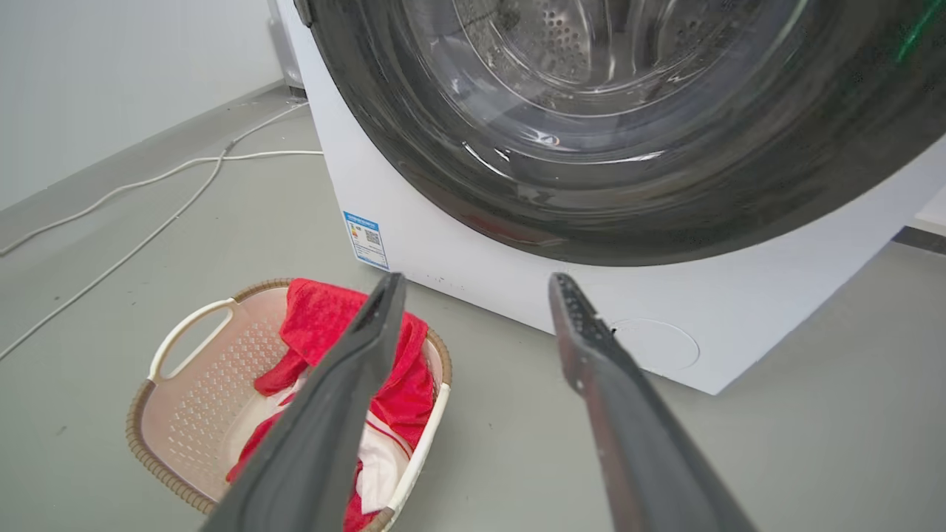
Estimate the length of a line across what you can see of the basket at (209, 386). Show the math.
True size ≈ 23.7 cm
Opposite edges: (158, 479), (268, 281)
Size in the image = √((268 − 158)² + (479 − 281)²) = 227 px
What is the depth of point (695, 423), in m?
0.513
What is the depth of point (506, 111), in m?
0.372
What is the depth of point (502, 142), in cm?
37.2
